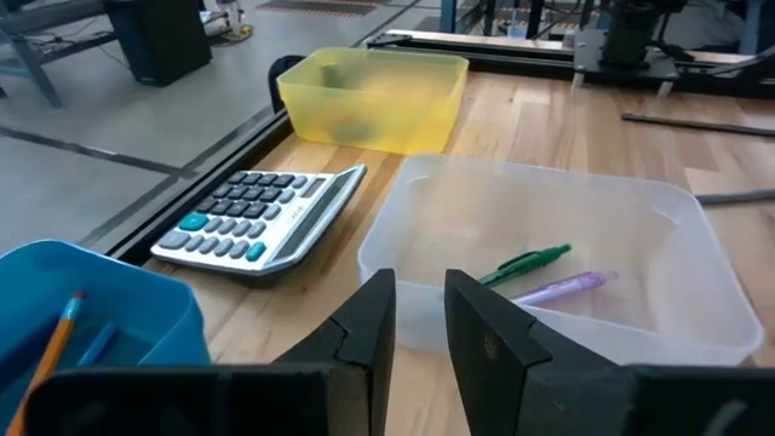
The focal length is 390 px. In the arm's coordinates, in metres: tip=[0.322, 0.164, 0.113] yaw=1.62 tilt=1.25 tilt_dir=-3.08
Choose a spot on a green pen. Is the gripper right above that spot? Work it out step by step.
Green pen: pixel (522, 263)
Spot straight below the gripper: below the image
Gap right in the image: about 0.077 m
Gap up in the image: about 0.123 m
Image right, in the arm's axes = (cos(yaw), sin(yaw)) = (cos(1.62), sin(1.62)) = (-0.049, 0.999)
Image up, in the arm's axes = (-sin(yaw), cos(yaw)) = (-0.999, -0.049)
Move = gap right * image right + gap up * image up = 0.077 * (-0.049, 0.999) + 0.123 * (-0.999, -0.049) = (-0.127, 0.071) m
Target = tip + move = (0.322, 0.164) + (-0.127, 0.071) = (0.195, 0.235) m
Distance to move = sqrt((-0.127)^2 + 0.071^2) = 0.145 m
Lined up (within 0.02 m)? 0.145 >= 0.02, so no
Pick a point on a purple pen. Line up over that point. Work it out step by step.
Purple pen: pixel (557, 287)
Spot straight below the gripper: below the image
Gap right in the image: about 0.096 m
Gap up in the image: about 0.102 m
Image right, in the arm's axes = (cos(yaw), sin(yaw)) = (cos(1.62), sin(1.62)) = (-0.049, 0.999)
Image up, in the arm's axes = (-sin(yaw), cos(yaw)) = (-0.999, -0.049)
Move = gap right * image right + gap up * image up = 0.096 * (-0.049, 0.999) + 0.102 * (-0.999, -0.049) = (-0.107, 0.091) m
Target = tip + move = (0.322, 0.164) + (-0.107, 0.091) = (0.215, 0.255) m
Distance to move = sqrt((-0.107)^2 + 0.091^2) = 0.140 m
Lined up before moving (within 0.02 m)? 0.140 >= 0.02, so no
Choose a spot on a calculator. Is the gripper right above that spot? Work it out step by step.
Calculator: pixel (262, 218)
Spot straight below the gripper: below the image
Gap right in the image: about -0.114 m
Gap up in the image: about 0.167 m
Image right, in the arm's axes = (cos(yaw), sin(yaw)) = (cos(1.62), sin(1.62)) = (-0.049, 0.999)
Image up, in the arm's axes = (-sin(yaw), cos(yaw)) = (-0.999, -0.049)
Move = gap right * image right + gap up * image up = -0.114 * (-0.049, 0.999) + 0.167 * (-0.999, -0.049) = (-0.161, -0.122) m
Target = tip + move = (0.322, 0.164) + (-0.161, -0.122) = (0.161, 0.042) m
Distance to move = sqrt((-0.161)^2 + (-0.122)^2) = 0.202 m
Lined up (within 0.02 m)? 0.202 >= 0.02, so no
